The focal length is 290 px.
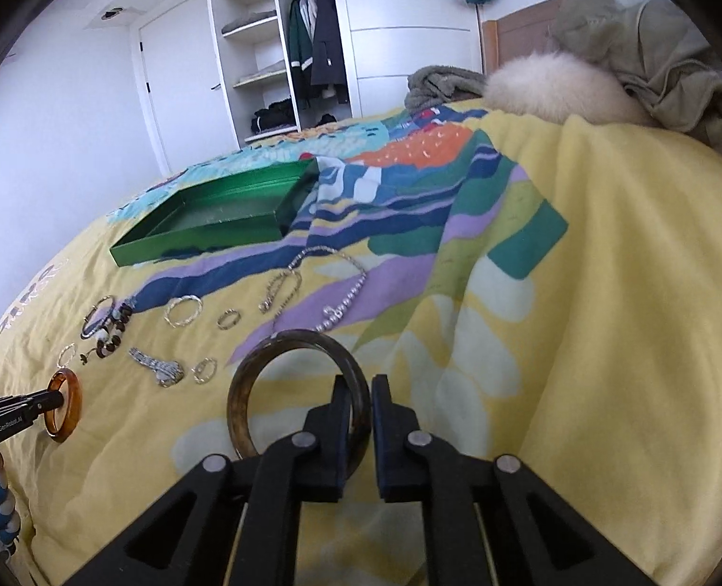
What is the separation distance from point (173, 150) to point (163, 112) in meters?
0.39

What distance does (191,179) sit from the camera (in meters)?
0.68

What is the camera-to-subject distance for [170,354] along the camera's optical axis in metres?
0.20

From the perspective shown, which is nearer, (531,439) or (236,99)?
(531,439)

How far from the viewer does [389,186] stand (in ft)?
1.09

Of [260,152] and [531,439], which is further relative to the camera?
[260,152]

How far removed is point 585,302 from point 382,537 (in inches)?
4.91

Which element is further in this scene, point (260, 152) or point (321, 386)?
point (260, 152)

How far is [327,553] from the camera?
0.08 meters

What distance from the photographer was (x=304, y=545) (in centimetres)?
8.5

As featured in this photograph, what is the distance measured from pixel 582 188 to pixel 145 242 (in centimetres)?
45.3

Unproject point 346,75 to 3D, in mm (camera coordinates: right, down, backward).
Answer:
(-80, -1174, -1238)

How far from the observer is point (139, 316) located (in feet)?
0.77

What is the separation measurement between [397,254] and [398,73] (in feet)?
4.92

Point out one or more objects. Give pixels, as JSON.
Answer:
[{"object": "dark bangle", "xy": [252, 379]}]

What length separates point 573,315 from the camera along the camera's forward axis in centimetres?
9.6

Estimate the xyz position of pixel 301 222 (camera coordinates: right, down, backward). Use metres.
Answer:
(-0.068, -0.081, -0.320)

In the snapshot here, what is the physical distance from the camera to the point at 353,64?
3.873ft
